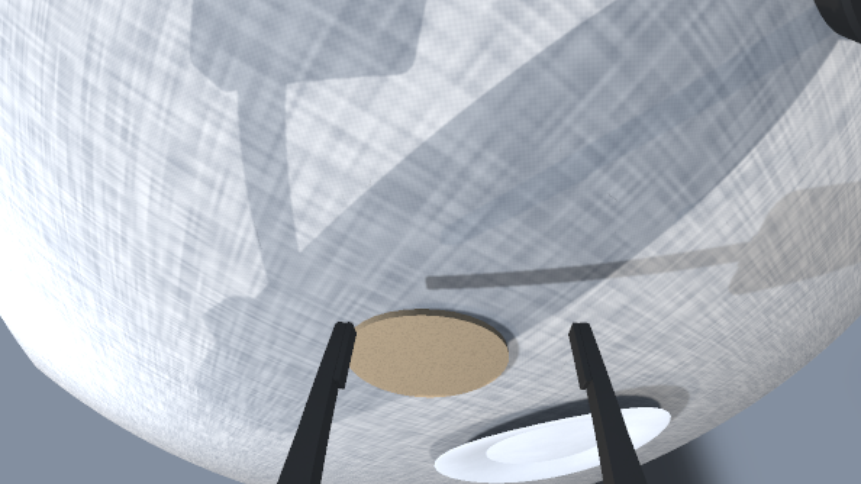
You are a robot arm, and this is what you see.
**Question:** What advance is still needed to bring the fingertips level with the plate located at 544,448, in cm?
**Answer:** 2.3 centimetres forward.

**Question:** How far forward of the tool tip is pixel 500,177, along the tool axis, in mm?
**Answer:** 27 millimetres.

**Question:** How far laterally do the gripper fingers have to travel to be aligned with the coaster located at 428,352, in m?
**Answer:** For the coaster located at 428,352: 0.018 metres left.

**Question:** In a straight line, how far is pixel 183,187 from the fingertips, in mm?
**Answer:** About 130 millimetres.

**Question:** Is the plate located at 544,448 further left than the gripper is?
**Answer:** No.

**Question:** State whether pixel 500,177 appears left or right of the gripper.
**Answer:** That's right.

